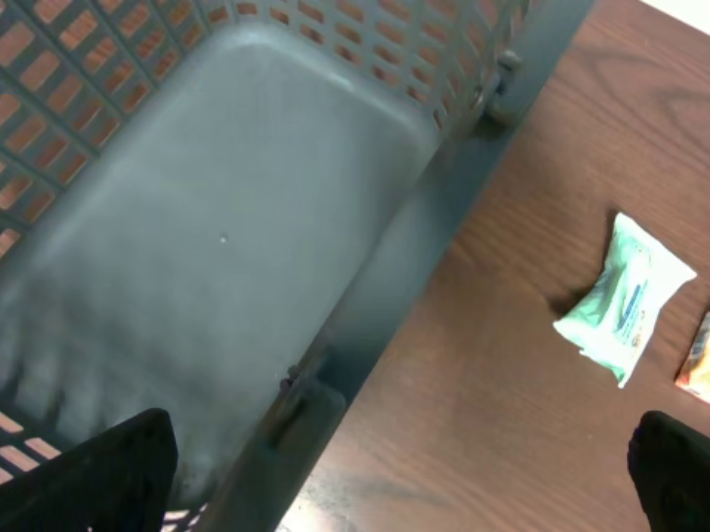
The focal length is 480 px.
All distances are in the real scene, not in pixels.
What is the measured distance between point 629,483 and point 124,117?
1.638 feet

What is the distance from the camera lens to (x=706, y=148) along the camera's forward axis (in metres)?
0.438

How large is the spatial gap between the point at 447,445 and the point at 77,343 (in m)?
0.292

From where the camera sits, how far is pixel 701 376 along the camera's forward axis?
0.363m

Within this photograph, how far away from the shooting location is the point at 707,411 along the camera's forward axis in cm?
37.8

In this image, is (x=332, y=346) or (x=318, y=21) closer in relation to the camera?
(x=332, y=346)

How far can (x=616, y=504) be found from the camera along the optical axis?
363 millimetres

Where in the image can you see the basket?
[219,222]

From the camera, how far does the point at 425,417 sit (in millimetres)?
381

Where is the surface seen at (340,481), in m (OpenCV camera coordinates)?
(-0.010, 0.166, 0.371)

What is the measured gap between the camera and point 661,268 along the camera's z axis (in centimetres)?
37.4

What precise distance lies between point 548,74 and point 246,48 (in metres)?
0.360

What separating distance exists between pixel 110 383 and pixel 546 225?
37.6cm

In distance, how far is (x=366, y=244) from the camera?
392 mm

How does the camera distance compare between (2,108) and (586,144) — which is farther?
(586,144)

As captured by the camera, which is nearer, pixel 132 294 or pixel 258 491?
pixel 258 491

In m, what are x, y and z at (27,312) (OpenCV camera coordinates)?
(-0.244, 0.035, 0.381)

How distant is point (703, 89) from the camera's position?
17.89 inches
